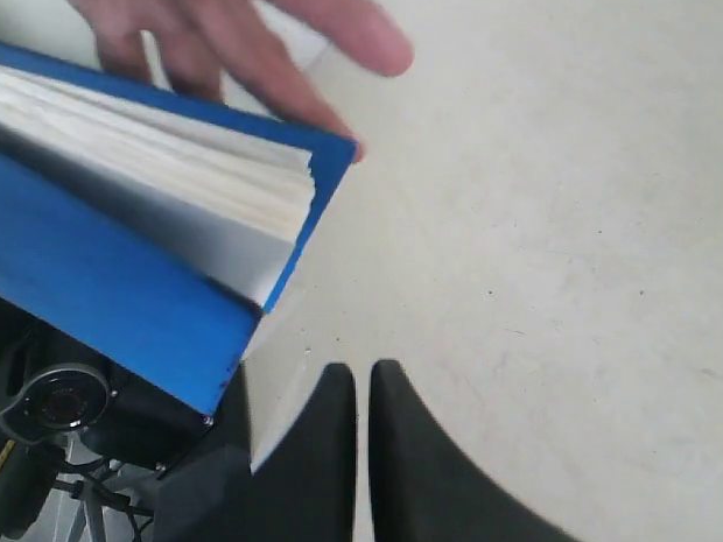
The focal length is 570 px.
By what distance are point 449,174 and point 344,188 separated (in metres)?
0.15

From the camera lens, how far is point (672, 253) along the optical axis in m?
0.33

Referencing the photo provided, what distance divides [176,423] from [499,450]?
0.979ft

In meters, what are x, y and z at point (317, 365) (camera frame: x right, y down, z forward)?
(-0.038, 0.083, 0.506)

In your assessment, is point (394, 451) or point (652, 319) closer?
point (394, 451)

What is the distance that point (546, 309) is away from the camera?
36.7 cm

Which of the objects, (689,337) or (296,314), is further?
(296,314)

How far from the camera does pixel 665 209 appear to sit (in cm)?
34.2

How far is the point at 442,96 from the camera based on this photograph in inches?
22.28

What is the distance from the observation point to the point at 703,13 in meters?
0.39

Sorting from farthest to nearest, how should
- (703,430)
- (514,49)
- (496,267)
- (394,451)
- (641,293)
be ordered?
1. (514,49)
2. (496,267)
3. (641,293)
4. (703,430)
5. (394,451)

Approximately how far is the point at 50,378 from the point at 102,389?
38mm

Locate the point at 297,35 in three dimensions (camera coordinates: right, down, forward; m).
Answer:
(-0.087, -0.323, 0.779)

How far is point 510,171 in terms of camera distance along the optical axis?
448 mm

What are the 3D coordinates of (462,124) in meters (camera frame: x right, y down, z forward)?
(0.092, -0.134, 0.521)

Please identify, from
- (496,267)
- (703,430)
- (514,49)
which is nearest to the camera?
(703,430)

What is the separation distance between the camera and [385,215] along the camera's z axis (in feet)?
1.77

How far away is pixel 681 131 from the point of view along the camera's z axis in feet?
1.18

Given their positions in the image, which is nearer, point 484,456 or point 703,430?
point 703,430

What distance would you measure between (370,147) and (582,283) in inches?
12.78

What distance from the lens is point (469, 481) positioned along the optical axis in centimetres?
7.6

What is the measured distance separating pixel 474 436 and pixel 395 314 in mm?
130

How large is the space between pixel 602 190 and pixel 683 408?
0.497 feet
